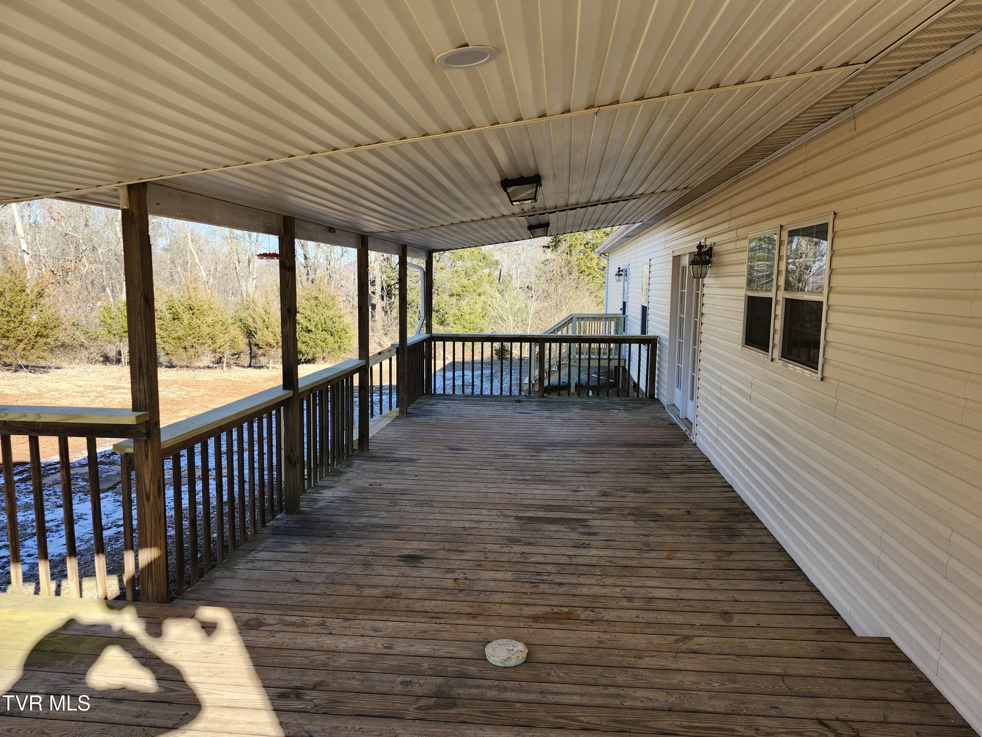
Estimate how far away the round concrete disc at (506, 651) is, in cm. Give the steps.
Edge pixels: (485, 653), (527, 653)
True span ≈ 18.8 cm
Span in pixels = 527 - 485 = 42 px
Focal length ≈ 650 px
Depth = focal length · true span / span in pixels = 650 · 18.8 / 42 = 291.0 cm
